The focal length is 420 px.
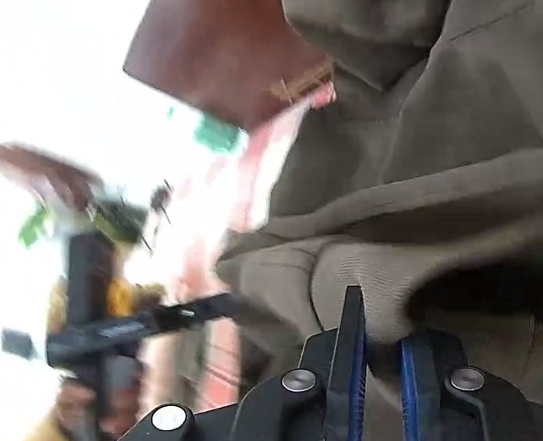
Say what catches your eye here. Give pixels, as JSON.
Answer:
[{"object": "sleeve cuff", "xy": [373, 290]}]

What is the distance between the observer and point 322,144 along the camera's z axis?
341mm

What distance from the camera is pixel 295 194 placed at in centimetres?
34.6

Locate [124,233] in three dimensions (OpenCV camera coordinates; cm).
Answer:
(-51.5, 5.1, 141.2)

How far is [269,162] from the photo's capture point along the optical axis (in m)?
0.59

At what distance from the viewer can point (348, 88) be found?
33.1 cm

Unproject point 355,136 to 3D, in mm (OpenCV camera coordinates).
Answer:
(66, -67, 326)

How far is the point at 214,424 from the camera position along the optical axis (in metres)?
0.07

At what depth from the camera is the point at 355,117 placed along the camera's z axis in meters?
0.33

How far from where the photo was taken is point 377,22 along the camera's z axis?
0.24 m

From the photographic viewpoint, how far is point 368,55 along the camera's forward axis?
27.3cm

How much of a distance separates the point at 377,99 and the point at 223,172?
0.48 metres
